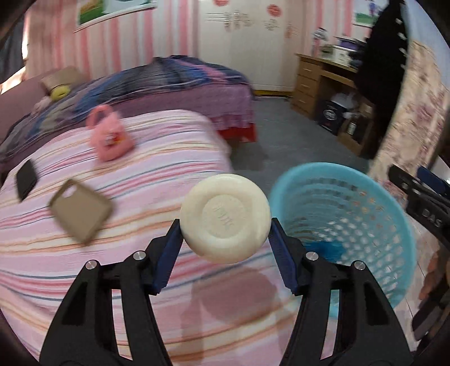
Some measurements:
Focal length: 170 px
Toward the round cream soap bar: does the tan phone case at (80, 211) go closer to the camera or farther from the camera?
closer
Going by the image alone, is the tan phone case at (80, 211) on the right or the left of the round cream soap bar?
left
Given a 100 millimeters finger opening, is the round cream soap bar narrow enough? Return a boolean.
true
